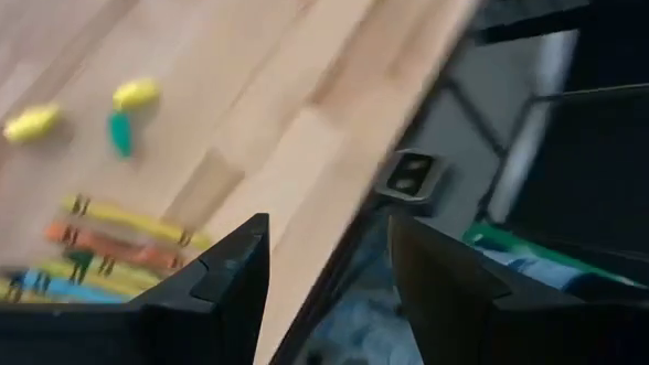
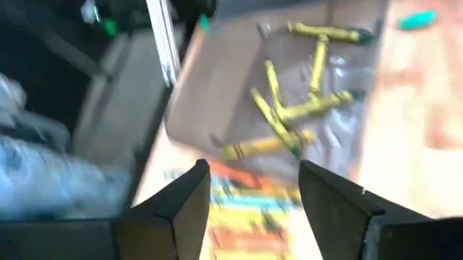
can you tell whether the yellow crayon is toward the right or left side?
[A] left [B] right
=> [B] right
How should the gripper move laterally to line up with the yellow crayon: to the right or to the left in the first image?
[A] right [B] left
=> [B] left
